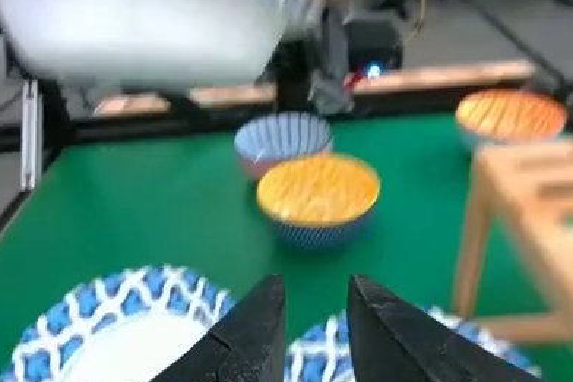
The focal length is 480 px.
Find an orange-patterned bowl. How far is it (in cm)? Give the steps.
Location: (503, 116)
Opposite edges: (457, 123), (564, 109)
Apparent size = sqrt((564 - 457)^2 + (123 - 109)^2) = 108 px
True size: about 12.5 cm
Distance from the camera = focal length * true size / apparent size = 480 * 12.5 / 108 = 55.6 cm
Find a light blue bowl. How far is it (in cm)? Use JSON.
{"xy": [288, 135], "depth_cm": 60.3}
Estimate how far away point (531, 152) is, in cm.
27.7
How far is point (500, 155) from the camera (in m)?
0.277
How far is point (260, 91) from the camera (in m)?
0.828
